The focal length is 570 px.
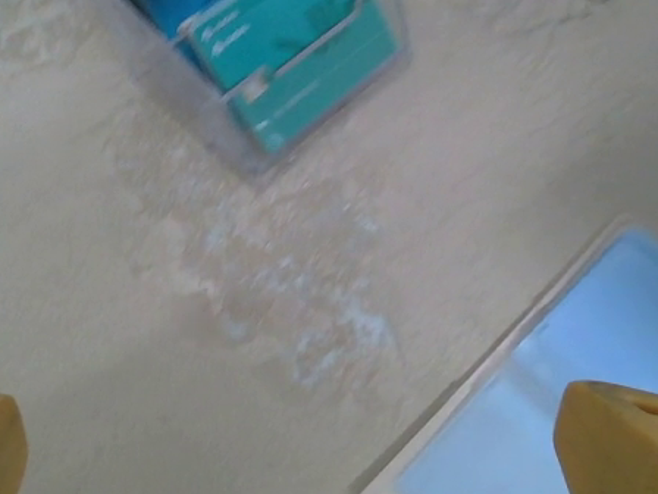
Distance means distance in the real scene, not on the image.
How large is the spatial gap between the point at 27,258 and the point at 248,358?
10.6cm

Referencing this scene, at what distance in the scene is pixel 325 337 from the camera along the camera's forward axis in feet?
0.74

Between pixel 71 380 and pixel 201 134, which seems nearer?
pixel 71 380

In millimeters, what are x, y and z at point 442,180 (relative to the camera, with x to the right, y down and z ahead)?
(50, -30, 255)

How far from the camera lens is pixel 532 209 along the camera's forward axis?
250 millimetres

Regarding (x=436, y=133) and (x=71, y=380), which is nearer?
(x=71, y=380)

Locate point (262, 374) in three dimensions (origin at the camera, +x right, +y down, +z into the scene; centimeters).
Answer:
(-2.6, 4.8, 21.9)

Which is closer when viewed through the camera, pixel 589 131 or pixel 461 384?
pixel 461 384

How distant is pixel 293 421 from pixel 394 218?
0.09 metres

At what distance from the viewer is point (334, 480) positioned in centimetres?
20.6

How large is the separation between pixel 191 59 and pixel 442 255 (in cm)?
13.0

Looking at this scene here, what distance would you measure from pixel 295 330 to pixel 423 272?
5.7 cm

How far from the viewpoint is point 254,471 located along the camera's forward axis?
0.21m

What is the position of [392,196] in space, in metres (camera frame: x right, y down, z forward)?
(0.027, -0.022, 0.251)

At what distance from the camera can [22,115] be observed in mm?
265

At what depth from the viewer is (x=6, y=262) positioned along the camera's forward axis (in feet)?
0.77

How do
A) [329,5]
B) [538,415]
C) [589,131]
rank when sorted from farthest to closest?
1. [589,131]
2. [329,5]
3. [538,415]

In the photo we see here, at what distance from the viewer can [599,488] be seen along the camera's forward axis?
0.292 ft

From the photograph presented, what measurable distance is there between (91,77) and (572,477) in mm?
268

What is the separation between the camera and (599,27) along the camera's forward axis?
0.29m

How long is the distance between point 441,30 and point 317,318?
164mm

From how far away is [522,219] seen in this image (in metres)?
0.25

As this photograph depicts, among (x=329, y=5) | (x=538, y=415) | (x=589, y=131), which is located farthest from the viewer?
(x=589, y=131)
